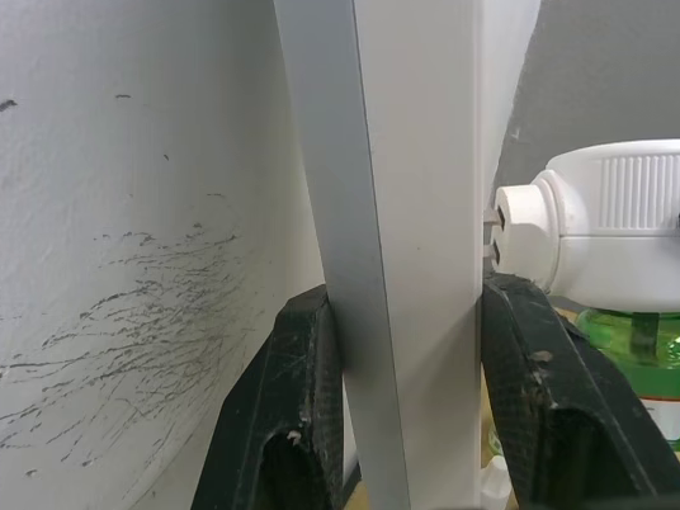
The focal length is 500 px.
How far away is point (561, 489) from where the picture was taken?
2.48 inches

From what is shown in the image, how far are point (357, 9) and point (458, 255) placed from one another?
0.128 ft

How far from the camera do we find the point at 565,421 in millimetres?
60

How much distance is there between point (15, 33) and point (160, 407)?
73 mm

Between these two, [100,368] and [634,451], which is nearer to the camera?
[634,451]

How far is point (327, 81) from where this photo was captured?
7.1 centimetres

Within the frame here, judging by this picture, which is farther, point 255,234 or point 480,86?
point 255,234

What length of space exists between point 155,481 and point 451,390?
6.9 cm

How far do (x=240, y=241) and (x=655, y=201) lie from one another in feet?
0.293

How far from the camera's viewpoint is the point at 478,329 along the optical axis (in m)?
0.087

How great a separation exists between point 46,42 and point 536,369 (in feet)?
0.262

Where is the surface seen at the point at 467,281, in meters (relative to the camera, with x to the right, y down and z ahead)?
(0.021, 0.004, 0.082)

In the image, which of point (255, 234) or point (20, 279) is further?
point (255, 234)

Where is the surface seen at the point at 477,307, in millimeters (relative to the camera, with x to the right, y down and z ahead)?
(24, 9, 85)

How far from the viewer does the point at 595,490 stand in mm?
59

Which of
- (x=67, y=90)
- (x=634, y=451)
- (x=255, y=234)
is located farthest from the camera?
(x=255, y=234)

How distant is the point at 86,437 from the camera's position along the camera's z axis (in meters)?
0.092

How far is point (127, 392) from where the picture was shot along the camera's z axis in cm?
9.8

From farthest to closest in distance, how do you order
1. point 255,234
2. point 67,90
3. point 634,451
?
1. point 255,234
2. point 67,90
3. point 634,451

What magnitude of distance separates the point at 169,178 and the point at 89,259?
0.066ft

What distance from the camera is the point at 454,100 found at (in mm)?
71

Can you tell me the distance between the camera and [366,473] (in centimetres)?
11.2

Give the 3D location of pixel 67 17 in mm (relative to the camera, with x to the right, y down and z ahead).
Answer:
(-38, -33, 73)
